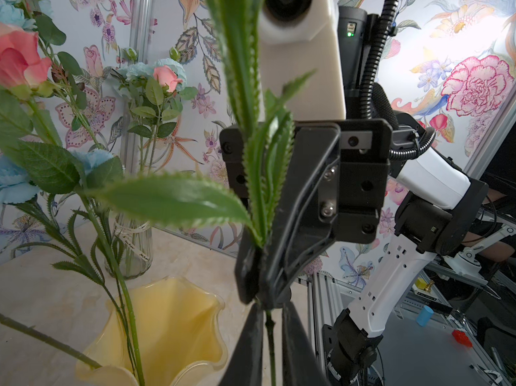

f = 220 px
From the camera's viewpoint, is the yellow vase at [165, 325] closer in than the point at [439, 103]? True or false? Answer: True.
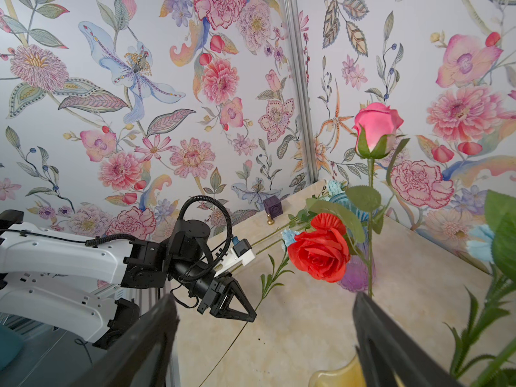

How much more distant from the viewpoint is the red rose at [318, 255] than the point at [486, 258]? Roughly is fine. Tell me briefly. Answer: The red rose at [318, 255] is farther by 10 cm.
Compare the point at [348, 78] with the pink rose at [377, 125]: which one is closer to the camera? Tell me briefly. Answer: The pink rose at [377, 125] is in front.
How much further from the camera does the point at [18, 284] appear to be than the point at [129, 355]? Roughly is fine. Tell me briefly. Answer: 27 cm more distance.
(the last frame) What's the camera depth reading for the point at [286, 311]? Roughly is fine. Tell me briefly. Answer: About 55 cm.
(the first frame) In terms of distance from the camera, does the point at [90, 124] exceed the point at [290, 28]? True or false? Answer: True.
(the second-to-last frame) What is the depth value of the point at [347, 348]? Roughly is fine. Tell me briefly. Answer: Estimated at 45 cm.
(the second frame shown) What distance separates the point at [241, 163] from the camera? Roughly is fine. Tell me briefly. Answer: Around 85 cm.
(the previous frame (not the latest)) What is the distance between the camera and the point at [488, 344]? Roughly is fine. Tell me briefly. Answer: 112 cm, roughly.
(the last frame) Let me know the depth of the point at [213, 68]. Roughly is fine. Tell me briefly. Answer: Roughly 69 cm.
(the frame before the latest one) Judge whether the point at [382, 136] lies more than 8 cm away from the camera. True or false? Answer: True.
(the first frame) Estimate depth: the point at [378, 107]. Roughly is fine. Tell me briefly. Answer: 19 cm, roughly.
